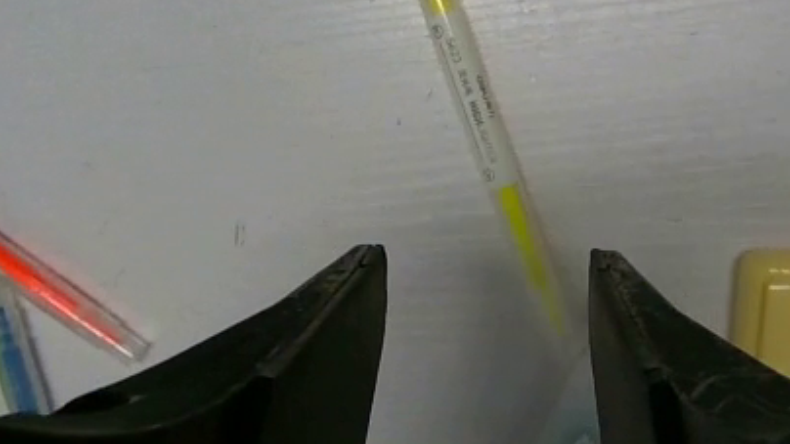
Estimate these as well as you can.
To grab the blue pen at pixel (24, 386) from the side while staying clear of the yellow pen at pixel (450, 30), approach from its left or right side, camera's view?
left

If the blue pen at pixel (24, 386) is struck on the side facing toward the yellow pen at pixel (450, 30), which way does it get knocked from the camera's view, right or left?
left

